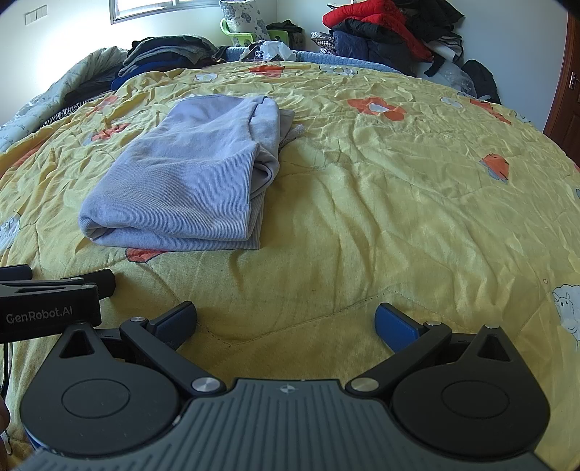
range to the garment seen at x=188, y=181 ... 17.8 cm.
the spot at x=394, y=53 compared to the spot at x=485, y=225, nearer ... The spot at x=485, y=225.
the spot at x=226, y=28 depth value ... 157.7 cm.
